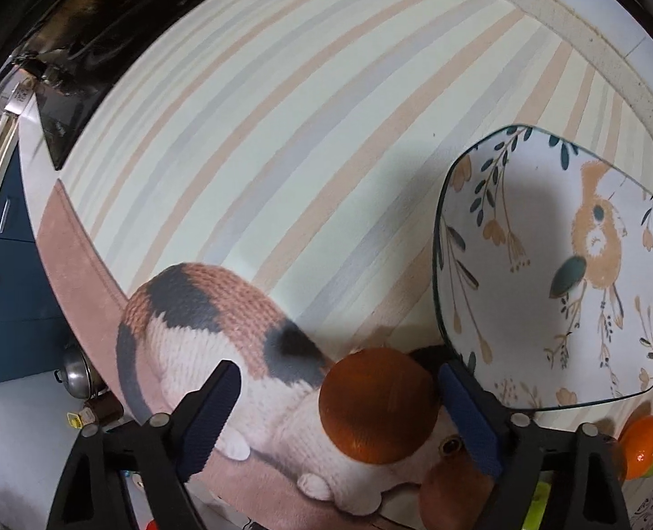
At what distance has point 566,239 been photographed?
0.122 metres

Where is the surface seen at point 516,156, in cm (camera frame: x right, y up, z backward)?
(10.6, 6.4, -12.1)

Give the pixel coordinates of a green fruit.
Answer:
[532,525]

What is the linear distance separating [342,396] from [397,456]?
0.121ft

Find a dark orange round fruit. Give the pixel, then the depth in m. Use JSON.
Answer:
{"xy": [377, 406], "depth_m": 0.094}

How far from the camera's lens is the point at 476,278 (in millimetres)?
126

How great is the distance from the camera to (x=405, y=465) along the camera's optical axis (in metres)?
0.132

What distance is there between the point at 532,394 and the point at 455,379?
69mm

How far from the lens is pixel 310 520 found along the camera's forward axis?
136 mm

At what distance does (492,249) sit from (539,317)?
0.051m

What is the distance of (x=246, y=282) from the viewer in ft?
0.504

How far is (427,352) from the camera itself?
0.138m

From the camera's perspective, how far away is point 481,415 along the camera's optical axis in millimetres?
66

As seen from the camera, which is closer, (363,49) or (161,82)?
(363,49)

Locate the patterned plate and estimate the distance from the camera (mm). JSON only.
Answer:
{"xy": [556, 268], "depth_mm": 123}

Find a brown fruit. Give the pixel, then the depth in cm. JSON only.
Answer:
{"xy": [458, 498], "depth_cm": 8.7}

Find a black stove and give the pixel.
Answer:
(66,66)

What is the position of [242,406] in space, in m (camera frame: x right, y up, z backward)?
(-0.052, -0.086, -0.148)

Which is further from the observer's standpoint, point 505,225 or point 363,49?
point 363,49

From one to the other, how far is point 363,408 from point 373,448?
1.9cm

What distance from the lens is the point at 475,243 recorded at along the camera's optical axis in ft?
0.418

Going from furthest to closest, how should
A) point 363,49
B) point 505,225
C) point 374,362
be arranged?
1. point 363,49
2. point 505,225
3. point 374,362
